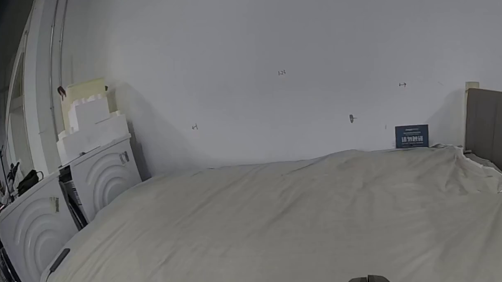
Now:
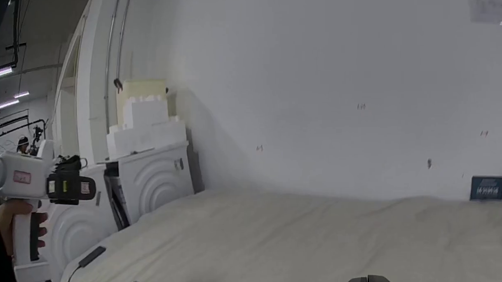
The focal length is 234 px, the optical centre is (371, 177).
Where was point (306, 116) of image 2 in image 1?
[233, 89]
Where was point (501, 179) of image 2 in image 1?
[424, 127]
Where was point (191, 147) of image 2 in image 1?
[134, 139]
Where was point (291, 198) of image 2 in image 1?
[226, 169]
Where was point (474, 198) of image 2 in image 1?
[399, 147]
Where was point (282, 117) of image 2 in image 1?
[211, 94]
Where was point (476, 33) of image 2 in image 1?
out of view
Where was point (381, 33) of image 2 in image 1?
[297, 1]
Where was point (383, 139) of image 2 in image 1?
[305, 100]
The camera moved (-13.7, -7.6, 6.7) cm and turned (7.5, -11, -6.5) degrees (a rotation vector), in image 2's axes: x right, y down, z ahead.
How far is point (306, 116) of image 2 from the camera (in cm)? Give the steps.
In image 1: (233, 89)
Lens distortion: too large to triangulate
Depth by eye ≈ 120.3 cm
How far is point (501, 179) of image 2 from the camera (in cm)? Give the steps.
In image 1: (424, 127)
Lens distortion: too large to triangulate
Depth by eye ≈ 108.7 cm
